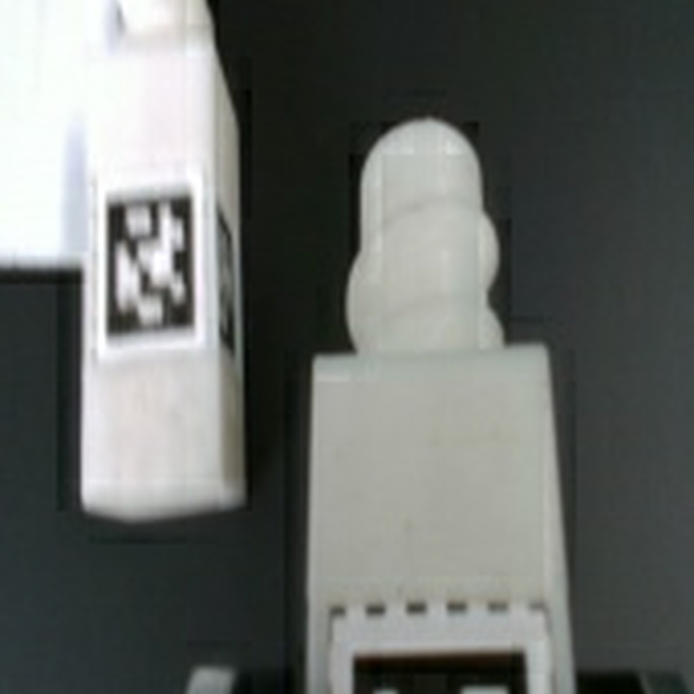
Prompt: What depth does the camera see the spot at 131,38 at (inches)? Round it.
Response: Its depth is about 6in.

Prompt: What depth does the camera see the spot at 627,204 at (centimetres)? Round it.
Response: It's 18cm away.

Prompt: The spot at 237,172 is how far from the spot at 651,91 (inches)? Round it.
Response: I get 5in.

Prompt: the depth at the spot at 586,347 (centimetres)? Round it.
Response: 18cm or so.

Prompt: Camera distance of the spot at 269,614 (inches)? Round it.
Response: 7in, roughly.

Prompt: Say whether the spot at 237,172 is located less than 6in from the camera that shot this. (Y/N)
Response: N

